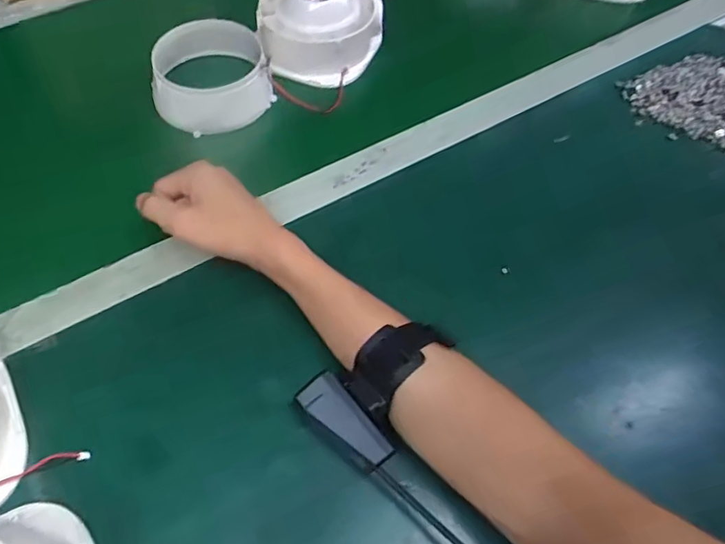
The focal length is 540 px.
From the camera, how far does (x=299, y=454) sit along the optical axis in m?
0.38

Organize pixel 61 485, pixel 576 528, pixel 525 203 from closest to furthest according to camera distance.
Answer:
pixel 576 528
pixel 61 485
pixel 525 203

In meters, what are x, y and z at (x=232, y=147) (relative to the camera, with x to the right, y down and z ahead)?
(-0.161, -0.152, 0.644)

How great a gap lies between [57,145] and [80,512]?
0.38 meters

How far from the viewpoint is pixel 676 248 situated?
660 mm

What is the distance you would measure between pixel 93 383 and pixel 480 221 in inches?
26.27

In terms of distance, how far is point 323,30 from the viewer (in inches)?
22.27

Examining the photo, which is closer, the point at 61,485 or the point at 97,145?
the point at 61,485

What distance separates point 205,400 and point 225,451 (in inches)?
1.49

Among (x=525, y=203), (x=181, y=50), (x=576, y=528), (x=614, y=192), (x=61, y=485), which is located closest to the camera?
(x=576, y=528)

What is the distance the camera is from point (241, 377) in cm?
38.5

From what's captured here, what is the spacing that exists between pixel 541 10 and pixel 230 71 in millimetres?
443

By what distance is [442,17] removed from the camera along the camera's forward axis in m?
0.83

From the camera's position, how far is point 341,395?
36.5cm

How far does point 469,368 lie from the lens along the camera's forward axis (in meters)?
0.36

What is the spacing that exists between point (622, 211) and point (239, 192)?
488 mm

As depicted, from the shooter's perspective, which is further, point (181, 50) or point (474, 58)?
point (474, 58)

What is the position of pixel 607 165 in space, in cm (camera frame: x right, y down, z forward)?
(28.4, -12.8, 68.6)

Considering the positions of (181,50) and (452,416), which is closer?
(452,416)

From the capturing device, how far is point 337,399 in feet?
1.20

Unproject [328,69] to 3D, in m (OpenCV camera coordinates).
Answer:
(-0.039, -0.221, 0.585)

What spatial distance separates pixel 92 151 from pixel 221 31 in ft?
0.62

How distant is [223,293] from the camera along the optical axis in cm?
39.8
